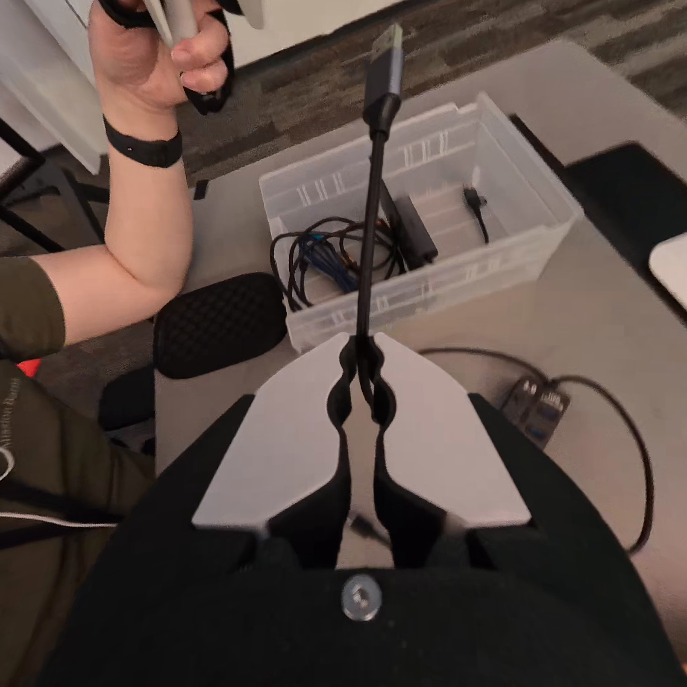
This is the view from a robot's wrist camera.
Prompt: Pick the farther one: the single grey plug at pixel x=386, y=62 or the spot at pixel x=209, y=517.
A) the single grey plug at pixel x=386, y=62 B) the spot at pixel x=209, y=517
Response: A

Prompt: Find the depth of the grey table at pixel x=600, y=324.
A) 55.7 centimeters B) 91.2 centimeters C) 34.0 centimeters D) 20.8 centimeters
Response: C

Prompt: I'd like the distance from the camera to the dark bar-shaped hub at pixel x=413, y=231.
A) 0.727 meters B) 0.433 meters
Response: B

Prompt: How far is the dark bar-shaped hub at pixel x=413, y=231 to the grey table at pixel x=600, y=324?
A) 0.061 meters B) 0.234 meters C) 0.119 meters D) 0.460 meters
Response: B

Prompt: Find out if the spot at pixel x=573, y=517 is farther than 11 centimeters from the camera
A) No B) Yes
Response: A

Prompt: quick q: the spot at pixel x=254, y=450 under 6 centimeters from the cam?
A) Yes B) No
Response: B

